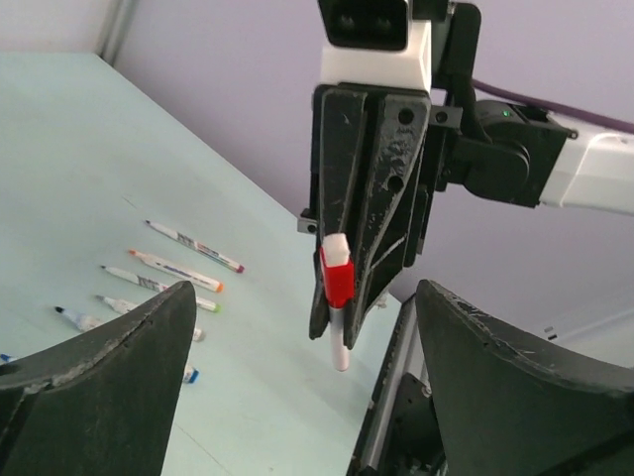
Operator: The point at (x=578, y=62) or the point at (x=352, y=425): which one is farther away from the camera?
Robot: the point at (x=578, y=62)
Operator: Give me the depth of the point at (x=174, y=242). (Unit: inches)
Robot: 21 inches
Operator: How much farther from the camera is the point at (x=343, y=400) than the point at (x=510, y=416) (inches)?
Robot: 16 inches
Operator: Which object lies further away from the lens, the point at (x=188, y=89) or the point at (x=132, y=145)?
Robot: the point at (x=188, y=89)
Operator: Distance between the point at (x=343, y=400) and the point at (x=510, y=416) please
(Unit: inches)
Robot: 18 inches
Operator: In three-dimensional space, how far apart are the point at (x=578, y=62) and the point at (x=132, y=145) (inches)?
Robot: 25 inches
